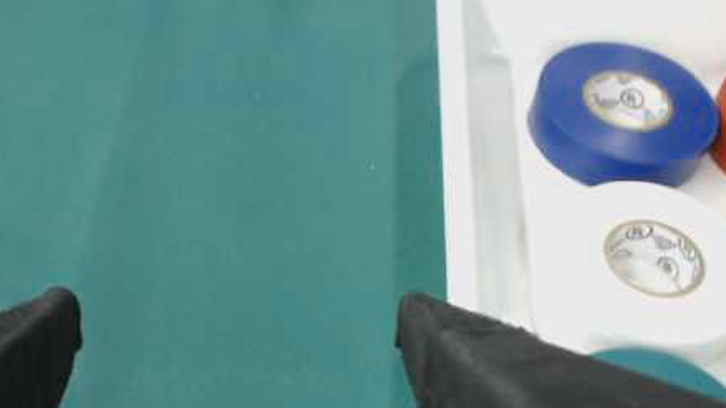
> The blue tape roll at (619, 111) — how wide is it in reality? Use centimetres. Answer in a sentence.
To fit around the blue tape roll at (619, 111), the fingers should spread 7.5 cm.
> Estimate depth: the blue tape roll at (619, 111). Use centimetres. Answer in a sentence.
The picture puts the blue tape roll at (619, 111) at a depth of 44.6 cm.
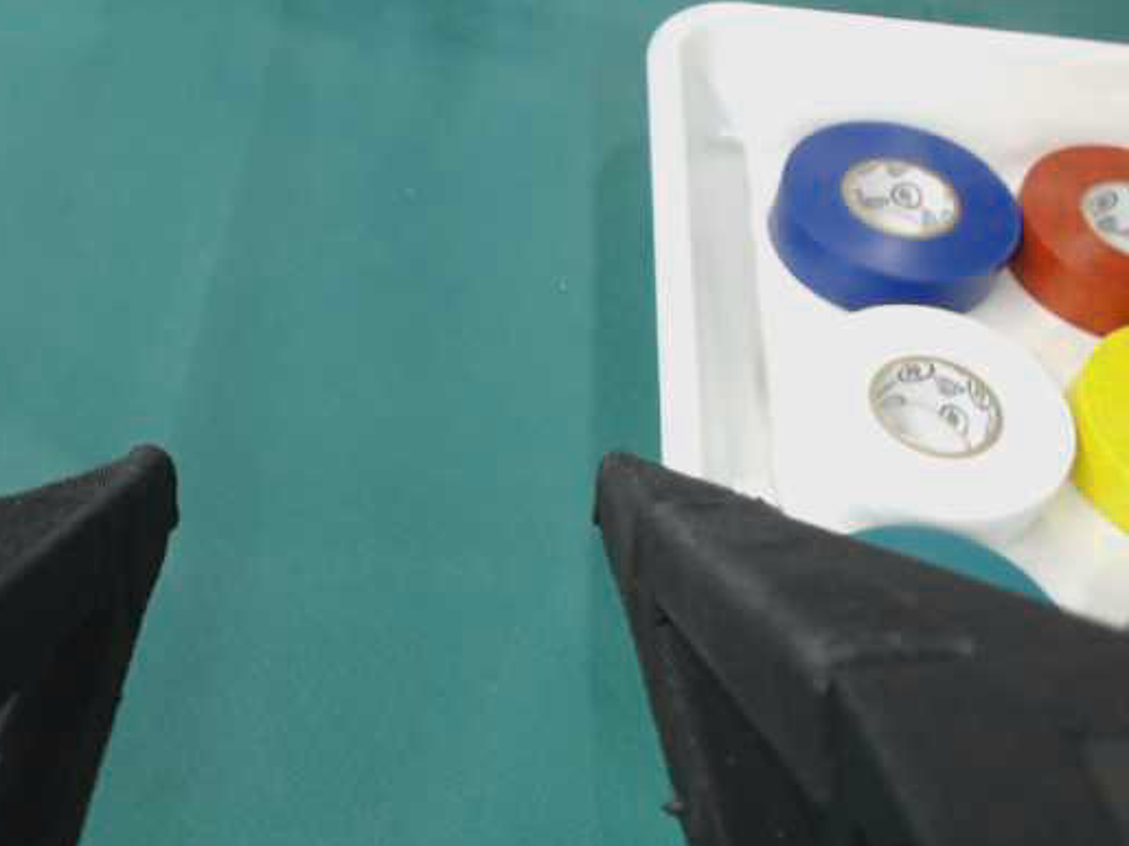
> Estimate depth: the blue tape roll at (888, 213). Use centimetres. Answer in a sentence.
The picture puts the blue tape roll at (888, 213) at a depth of 44.4 cm.
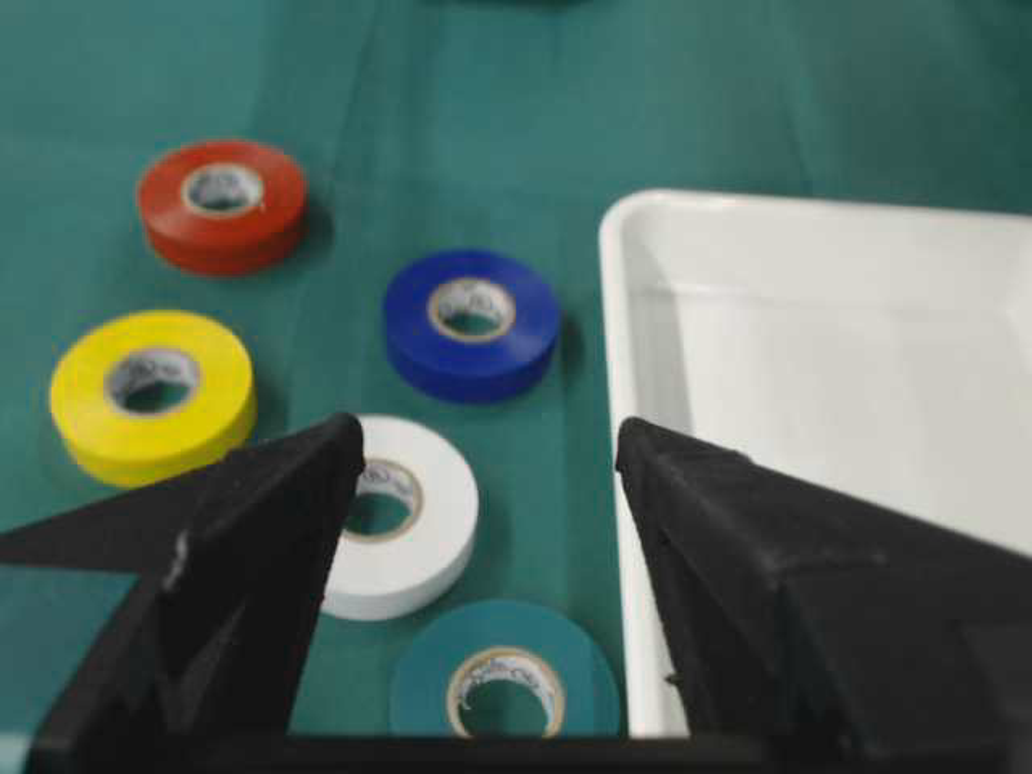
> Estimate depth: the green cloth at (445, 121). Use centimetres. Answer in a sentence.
The picture puts the green cloth at (445, 121) at a depth of 55.4 cm.
